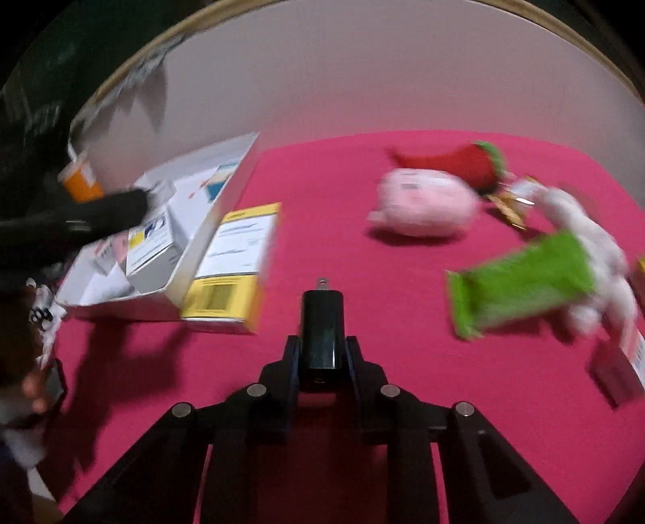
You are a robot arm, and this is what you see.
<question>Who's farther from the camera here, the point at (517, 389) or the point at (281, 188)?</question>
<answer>the point at (281, 188)</answer>
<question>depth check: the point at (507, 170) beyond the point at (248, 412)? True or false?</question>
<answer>true</answer>
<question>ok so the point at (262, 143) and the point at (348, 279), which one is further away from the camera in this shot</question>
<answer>the point at (262, 143)</answer>
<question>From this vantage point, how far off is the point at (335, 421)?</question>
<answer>10.8 centimetres</answer>
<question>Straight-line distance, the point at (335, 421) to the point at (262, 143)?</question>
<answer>39.8 centimetres</answer>
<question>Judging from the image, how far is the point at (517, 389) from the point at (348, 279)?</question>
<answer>12.7 centimetres</answer>
